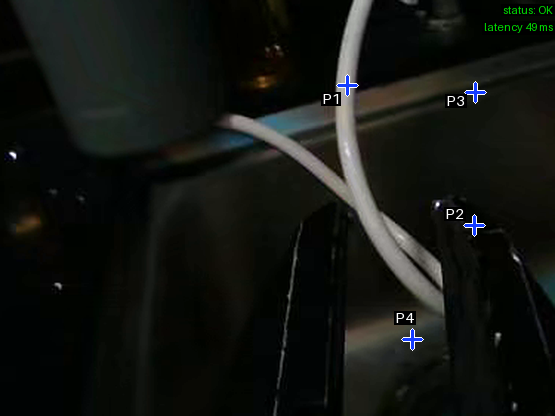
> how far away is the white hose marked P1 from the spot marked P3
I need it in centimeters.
approx 16.6cm
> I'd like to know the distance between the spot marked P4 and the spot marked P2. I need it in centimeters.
Just about 41.6cm.
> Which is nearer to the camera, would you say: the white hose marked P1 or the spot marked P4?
Pretty sure it's the white hose marked P1.
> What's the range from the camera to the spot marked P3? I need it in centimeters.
Roughly 44.4cm.
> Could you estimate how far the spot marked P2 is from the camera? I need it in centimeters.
The depth is 8.8cm.
